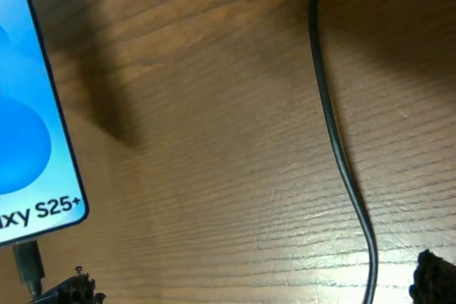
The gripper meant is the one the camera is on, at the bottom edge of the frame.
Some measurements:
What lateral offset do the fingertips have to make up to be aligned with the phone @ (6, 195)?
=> left 0.126 m
